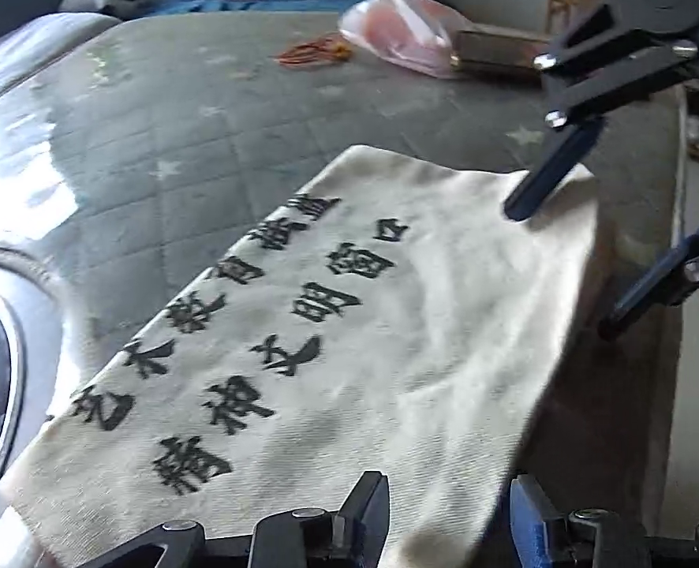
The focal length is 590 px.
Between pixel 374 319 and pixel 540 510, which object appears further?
pixel 374 319

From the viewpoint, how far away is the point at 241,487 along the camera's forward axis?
0.186m

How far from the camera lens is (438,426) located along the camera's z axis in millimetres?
195

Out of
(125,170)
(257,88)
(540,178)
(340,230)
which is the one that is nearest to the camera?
(540,178)

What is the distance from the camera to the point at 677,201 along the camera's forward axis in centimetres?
31.5

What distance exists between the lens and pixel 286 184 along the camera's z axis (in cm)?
34.8

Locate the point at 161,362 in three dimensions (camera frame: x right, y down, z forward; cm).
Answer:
(-7.8, 3.0, 23.3)

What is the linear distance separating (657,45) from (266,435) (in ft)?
0.701

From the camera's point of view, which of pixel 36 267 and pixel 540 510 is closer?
pixel 540 510

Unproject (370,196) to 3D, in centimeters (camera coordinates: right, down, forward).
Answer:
(1.0, -4.6, 31.1)

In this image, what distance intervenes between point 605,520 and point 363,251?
0.643 ft

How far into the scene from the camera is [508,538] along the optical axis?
0.174 metres

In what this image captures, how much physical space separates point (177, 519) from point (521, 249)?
18.3cm

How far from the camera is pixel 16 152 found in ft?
1.501

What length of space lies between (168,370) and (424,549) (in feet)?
0.411

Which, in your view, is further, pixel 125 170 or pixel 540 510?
pixel 125 170

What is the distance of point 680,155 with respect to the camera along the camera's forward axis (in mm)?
356

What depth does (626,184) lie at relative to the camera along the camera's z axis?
1.074 ft

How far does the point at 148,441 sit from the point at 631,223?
10.37 inches

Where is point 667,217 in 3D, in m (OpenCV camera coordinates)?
(0.178, -0.042, 0.301)

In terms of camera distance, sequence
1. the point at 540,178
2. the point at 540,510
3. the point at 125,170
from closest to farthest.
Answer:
the point at 540,510 → the point at 540,178 → the point at 125,170

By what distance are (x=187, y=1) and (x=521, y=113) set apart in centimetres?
215.3

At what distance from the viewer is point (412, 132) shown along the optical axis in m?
0.388
